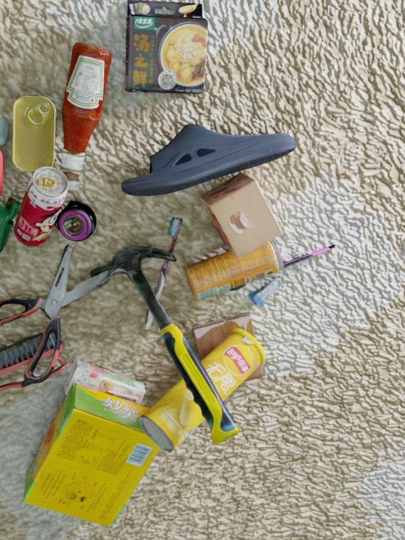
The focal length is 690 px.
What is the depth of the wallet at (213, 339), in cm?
113.3
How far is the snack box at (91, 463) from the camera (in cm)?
109.2
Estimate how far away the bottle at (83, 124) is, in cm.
98.8
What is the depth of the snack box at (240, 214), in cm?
103.6
